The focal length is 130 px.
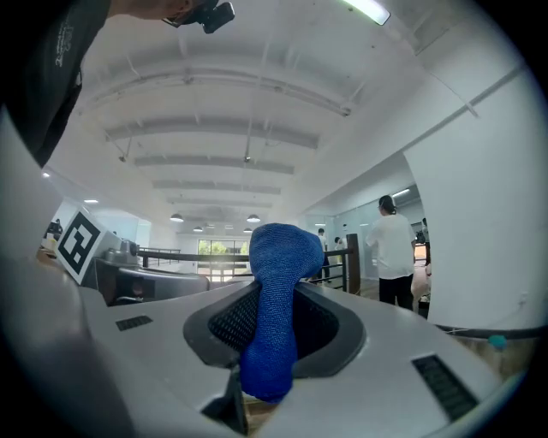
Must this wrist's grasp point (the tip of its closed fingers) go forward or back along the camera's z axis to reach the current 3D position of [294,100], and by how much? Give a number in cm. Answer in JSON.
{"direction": "forward", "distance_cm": 171.2}

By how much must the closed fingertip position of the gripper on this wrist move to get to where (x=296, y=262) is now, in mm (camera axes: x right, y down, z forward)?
(25, -16, 0)

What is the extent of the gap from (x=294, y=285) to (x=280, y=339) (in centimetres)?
4.4

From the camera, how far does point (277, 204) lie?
5.74 meters

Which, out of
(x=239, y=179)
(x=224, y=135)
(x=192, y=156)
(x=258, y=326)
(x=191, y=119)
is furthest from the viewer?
(x=239, y=179)

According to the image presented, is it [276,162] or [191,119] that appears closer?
[191,119]

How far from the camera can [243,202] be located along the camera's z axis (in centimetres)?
559.3

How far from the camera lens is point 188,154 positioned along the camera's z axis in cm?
300.6

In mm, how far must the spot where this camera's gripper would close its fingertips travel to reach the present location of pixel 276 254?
24

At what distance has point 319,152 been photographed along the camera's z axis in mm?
2878

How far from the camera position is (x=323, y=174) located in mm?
2750

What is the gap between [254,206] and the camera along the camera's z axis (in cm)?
578.6

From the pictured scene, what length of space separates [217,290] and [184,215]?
21.001ft

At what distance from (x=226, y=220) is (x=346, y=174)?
4889 millimetres

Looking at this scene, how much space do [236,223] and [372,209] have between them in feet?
16.67

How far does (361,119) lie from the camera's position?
160.6 cm

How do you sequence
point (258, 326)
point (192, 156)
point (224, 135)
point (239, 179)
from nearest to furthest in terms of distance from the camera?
point (258, 326) → point (224, 135) → point (192, 156) → point (239, 179)

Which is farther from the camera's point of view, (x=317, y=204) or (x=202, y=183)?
(x=202, y=183)

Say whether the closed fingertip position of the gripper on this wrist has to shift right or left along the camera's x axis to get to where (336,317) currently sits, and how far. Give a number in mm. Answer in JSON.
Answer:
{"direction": "right", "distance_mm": 39}

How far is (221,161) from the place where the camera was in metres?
3.47

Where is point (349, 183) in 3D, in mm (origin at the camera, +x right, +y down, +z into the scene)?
(1310, -630, 2063)

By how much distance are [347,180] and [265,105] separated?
202.6cm

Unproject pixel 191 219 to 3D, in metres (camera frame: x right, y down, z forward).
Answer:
(-3.702, 0.007, 5.171)

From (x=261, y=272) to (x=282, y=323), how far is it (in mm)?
44

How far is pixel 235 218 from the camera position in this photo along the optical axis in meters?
5.60

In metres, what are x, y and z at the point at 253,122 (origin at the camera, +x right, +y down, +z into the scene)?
(-0.465, -2.028, 2.342)

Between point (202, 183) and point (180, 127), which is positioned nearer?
point (180, 127)
